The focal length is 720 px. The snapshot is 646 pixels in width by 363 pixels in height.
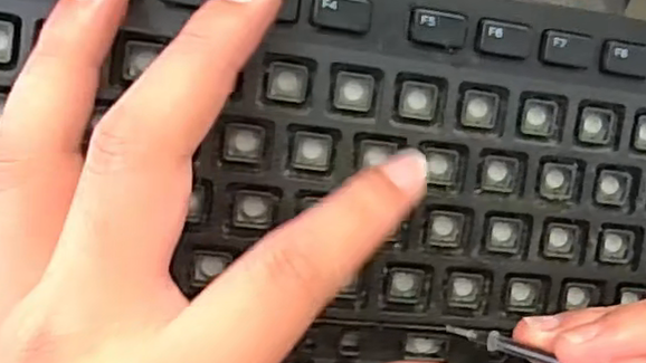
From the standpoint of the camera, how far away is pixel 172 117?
0.171m

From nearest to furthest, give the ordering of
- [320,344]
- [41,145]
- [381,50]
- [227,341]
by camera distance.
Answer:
[227,341], [41,145], [381,50], [320,344]

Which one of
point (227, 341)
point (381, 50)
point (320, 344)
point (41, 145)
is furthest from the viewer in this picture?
point (320, 344)

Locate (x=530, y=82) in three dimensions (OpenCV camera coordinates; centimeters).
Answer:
(6.2, -3.0, 20.9)

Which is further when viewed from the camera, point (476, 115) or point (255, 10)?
point (476, 115)

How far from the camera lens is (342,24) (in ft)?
0.669

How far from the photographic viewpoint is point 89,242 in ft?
0.555

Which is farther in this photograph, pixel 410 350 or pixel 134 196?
pixel 410 350

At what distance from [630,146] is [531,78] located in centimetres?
4.1

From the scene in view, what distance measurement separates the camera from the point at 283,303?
0.548 ft

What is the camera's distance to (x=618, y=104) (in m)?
0.210

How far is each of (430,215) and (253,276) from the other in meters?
0.074

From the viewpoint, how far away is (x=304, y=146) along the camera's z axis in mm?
219

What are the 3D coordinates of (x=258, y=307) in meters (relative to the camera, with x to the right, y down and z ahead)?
(-0.013, 0.027, 0.165)

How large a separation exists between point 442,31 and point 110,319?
4.37 inches

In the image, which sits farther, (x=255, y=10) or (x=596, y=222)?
(x=596, y=222)

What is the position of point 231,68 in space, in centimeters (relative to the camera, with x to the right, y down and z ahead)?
(-2.1, -2.7, 17.7)

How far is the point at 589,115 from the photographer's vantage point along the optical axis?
0.217 metres

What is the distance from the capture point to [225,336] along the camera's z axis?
0.532 ft

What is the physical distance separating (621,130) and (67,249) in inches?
6.08

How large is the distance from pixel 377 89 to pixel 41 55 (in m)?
0.085

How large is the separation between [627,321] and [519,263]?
0.050m

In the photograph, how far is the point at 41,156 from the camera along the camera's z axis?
0.603 ft
